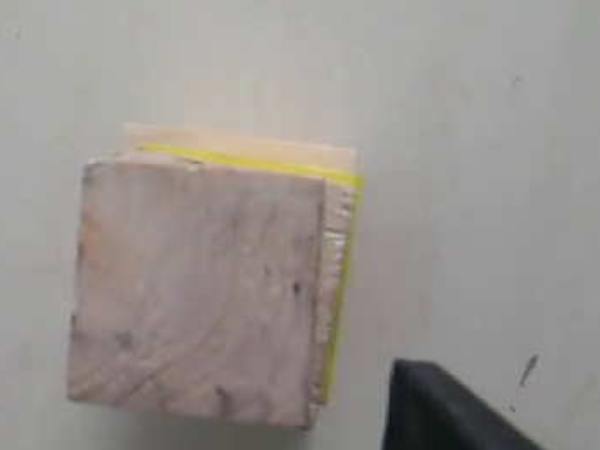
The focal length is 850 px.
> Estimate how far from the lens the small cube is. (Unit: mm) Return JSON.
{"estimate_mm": 134}
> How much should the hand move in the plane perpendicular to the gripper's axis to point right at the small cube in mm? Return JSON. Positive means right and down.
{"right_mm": 1, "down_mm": -16}
